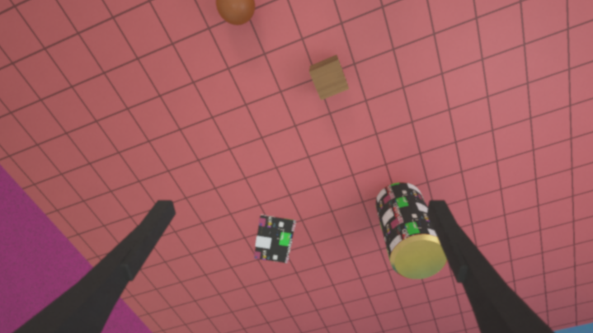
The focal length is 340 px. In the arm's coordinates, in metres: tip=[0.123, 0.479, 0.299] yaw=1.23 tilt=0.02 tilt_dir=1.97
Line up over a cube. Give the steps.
Cube: at (328, 77)
Where the gripper would land: (312, 61)
Error right in the picture ~ 0.018 m
Error up in the picture ~ -0.011 m
Picture right, in the arm's axes = (cos(yaw), sin(yaw)) = (cos(1.23), sin(1.23)) = (0.334, 0.942)
Picture up, in the arm's axes = (-sin(yaw), cos(yaw)) = (-0.942, 0.334)
Move = error right * picture right + error up * picture up = 0.018 * (0.334, 0.942) + (-0.011) * (-0.942, 0.334) = (0.016, 0.013) m
New position = tip + move = (0.123, 0.479) + (0.016, 0.013) = (0.139, 0.492) m
Length of the move = sqrt(0.016**2 + 0.013**2) = 0.021 m
Lined up already (within 0.02 m)? 0.021 >= 0.02, so no
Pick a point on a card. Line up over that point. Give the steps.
Card: at (274, 238)
Where the gripper would land: (312, 61)
Error right in the picture ~ -0.064 m
Error up in the picture ~ -0.262 m
Picture right, in the arm's axes = (cos(yaw), sin(yaw)) = (cos(1.23), sin(1.23)) = (0.334, 0.942)
Picture up, in the arm's axes = (-sin(yaw), cos(yaw)) = (-0.942, 0.334)
Move = error right * picture right + error up * picture up = -0.064 * (0.334, 0.942) + (-0.262) * (-0.942, 0.334) = (0.225, -0.148) m
New position = tip + move = (0.123, 0.479) + (0.225, -0.148) = (0.348, 0.331) m
Length of the move = sqrt(0.225**2 + (-0.148)**2) = 0.269 m
Lined up already (within 0.02 m)? 0.269 >= 0.02, so no
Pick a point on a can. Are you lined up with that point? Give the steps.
Can: at (408, 232)
Where the gripper would land: (312, 61)
Error right in the picture ~ 0.105 m
Error up in the picture ~ -0.164 m
Picture right, in the arm's axes = (cos(yaw), sin(yaw)) = (cos(1.23), sin(1.23)) = (0.334, 0.942)
Picture up, in the arm's axes = (-sin(yaw), cos(yaw)) = (-0.942, 0.334)
Move = error right * picture right + error up * picture up = 0.105 * (0.334, 0.942) + (-0.164) * (-0.942, 0.334) = (0.190, 0.044) m
New position = tip + move = (0.123, 0.479) + (0.190, 0.044) = (0.313, 0.523) m
Length of the move = sqrt(0.190**2 + 0.044**2) = 0.195 m
Lined up (within 0.02 m)? 0.195 >= 0.02, so no
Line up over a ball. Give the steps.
Ball: at (235, 3)
Where the gripper would land: (312, 61)
Error right in the picture ~ -0.075 m
Error up in the picture ~ 0.064 m
Picture right, in the arm's axes = (cos(yaw), sin(yaw)) = (cos(1.23), sin(1.23)) = (0.334, 0.942)
Picture up, in the arm's axes = (-sin(yaw), cos(yaw)) = (-0.942, 0.334)
Move = error right * picture right + error up * picture up = -0.075 * (0.334, 0.942) + 0.064 * (-0.942, 0.334) = (-0.085, -0.049) m
New position = tip + move = (0.123, 0.479) + (-0.085, -0.049) = (0.038, 0.430) m
Length of the move = sqrt((-0.085)**2 + (-0.049)**2) = 0.098 m
Lined up already (within 0.02 m)? 0.098 >= 0.02, so no
